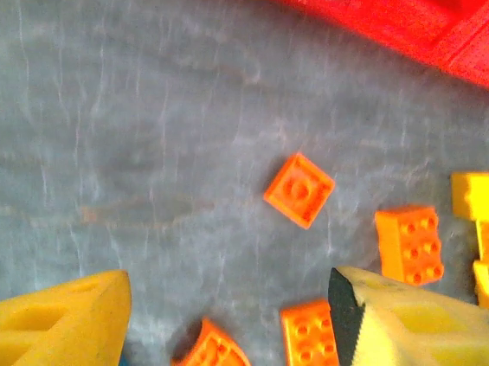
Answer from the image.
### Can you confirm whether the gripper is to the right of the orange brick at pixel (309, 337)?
no

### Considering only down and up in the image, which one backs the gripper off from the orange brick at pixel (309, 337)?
up

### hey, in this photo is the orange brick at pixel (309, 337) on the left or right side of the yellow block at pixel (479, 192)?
left

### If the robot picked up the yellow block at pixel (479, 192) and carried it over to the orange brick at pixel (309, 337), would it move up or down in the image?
down

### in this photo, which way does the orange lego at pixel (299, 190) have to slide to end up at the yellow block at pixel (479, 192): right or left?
right

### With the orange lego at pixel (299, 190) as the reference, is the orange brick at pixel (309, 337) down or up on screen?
down

